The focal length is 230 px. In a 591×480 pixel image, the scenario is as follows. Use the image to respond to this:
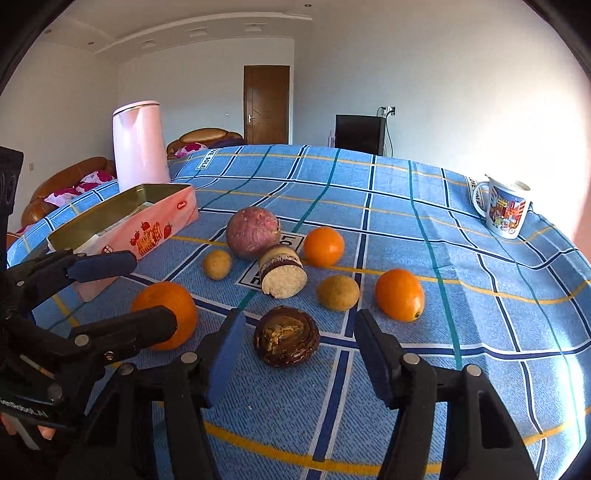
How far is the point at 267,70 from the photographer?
10.657 ft

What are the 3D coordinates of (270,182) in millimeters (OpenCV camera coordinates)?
(-52, -136, 414)

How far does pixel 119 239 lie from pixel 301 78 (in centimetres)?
420.1

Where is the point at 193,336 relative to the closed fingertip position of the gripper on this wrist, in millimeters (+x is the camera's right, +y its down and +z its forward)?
(-71, 18, 4)

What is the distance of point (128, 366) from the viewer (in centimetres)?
5.9

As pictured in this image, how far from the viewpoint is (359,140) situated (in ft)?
5.409

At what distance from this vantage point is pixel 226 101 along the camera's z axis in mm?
3357

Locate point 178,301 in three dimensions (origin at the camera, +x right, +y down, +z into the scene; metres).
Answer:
(-0.072, 0.028, 0.120)

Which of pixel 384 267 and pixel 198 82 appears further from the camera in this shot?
pixel 198 82

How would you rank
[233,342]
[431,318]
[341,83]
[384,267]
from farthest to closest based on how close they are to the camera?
1. [341,83]
2. [384,267]
3. [431,318]
4. [233,342]

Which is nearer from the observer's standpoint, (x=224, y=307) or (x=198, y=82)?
(x=224, y=307)

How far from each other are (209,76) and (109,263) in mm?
4570

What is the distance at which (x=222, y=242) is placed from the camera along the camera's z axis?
0.233 meters

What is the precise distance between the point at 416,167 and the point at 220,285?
1.413 feet

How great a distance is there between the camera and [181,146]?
3081 millimetres

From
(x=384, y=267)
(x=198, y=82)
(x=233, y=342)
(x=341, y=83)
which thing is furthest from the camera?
(x=198, y=82)

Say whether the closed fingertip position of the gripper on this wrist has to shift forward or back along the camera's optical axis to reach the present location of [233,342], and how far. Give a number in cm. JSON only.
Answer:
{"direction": "back", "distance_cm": 3.8}

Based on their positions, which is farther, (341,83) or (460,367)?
(341,83)

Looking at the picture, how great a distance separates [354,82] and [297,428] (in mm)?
2517

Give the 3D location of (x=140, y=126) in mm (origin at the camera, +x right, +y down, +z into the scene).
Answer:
(-334, -271, 335)

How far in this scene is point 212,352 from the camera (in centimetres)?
7.7

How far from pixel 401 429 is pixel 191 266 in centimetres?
20.2

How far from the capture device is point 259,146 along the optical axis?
19.23 inches

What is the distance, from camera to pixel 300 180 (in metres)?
0.414

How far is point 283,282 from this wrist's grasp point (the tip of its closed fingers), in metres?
0.036

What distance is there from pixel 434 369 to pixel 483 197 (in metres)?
0.437

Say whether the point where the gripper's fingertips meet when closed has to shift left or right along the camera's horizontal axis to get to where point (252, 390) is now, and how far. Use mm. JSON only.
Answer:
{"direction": "left", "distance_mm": 26}
